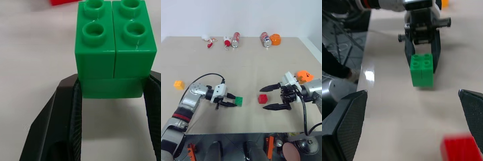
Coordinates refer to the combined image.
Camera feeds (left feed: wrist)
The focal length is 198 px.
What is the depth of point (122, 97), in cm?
10.1
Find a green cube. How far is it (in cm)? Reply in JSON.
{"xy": [112, 47], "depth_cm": 7.8}
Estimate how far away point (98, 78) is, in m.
0.09
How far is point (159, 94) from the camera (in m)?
0.08
